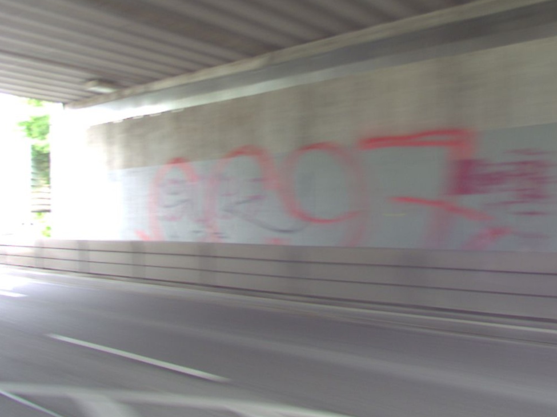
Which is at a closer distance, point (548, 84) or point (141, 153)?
point (548, 84)

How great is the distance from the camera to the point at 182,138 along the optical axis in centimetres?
1451

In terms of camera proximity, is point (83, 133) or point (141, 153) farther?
point (83, 133)

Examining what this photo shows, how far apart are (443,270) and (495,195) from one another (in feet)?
8.50

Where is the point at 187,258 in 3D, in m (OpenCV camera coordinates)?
(-1.67, 0.90, 10.63)

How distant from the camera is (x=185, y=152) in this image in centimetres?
1441

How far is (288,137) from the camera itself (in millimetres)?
12151

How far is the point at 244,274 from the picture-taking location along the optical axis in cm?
960

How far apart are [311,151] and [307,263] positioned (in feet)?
11.9

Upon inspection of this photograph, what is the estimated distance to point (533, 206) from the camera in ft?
28.8

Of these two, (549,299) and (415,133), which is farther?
(415,133)

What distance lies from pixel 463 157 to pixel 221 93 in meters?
6.26

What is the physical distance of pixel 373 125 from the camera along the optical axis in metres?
10.7

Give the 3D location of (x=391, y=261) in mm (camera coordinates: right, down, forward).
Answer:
(1542, 708, 7739)

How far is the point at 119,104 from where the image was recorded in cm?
1645

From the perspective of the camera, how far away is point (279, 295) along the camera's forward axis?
9.11 metres

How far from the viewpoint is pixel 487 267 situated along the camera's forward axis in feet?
22.4

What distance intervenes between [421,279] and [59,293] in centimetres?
732

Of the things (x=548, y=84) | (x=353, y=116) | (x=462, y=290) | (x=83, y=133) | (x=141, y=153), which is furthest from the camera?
(x=83, y=133)

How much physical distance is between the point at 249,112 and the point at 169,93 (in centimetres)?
311

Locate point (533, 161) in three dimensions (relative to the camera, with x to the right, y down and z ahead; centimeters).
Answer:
(398, -71, 875)

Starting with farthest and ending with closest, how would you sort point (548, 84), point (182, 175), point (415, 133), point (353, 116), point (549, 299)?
point (182, 175) → point (353, 116) → point (415, 133) → point (548, 84) → point (549, 299)

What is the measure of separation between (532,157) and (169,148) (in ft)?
30.0
